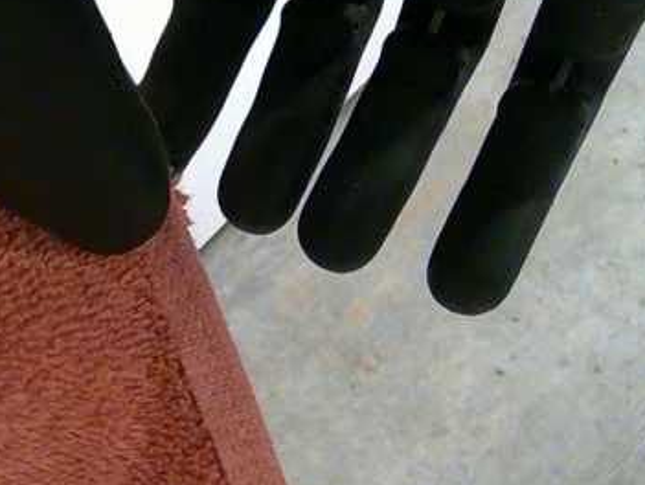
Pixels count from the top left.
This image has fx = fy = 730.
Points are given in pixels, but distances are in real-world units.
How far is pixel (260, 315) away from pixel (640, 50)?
About 21.7 in, straight-line.
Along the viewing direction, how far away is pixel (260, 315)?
Looks like 36.2 in.
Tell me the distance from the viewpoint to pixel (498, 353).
Roughly 30.1 in from the viewpoint.
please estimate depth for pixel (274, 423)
32.5 in or so.
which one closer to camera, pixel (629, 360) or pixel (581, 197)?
Going with pixel (629, 360).
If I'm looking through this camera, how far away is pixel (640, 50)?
35.5 in or so.
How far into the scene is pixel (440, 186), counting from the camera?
Pixel (440, 186) sits about 36.0 in away.
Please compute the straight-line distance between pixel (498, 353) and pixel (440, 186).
About 9.4 in.
